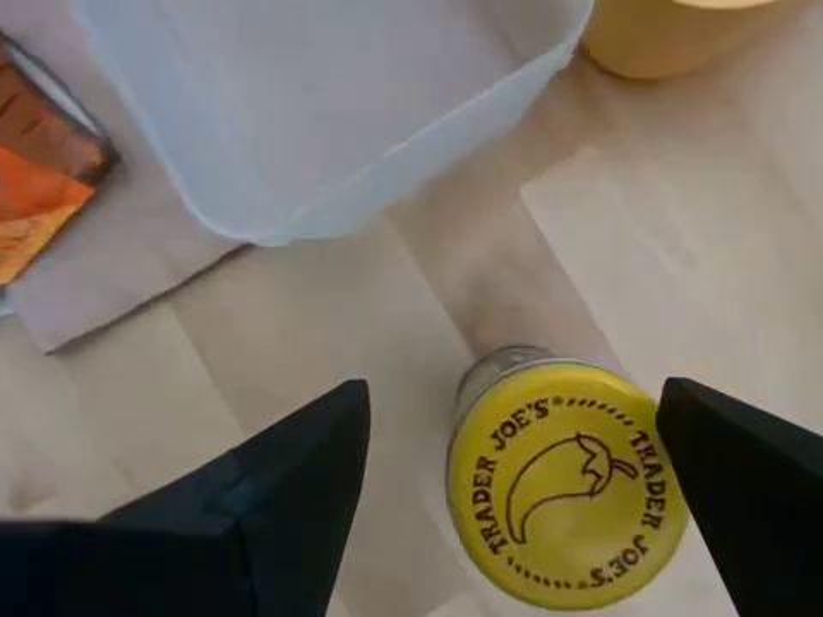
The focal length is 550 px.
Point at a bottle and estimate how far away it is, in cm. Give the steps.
Pixel: (568, 485)
Endpoints: (450, 507), (662, 445)
Size in pixels = sqrt((662 - 450)^2 + (507 - 445)^2) = 221 px
Real size ≈ 4.2 cm
Distance from the camera = focal length * real size / size in pixels = 550 * 4.2 / 221 = 10.5 cm
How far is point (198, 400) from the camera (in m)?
0.21
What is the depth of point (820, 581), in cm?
6.6
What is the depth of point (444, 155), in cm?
20.7
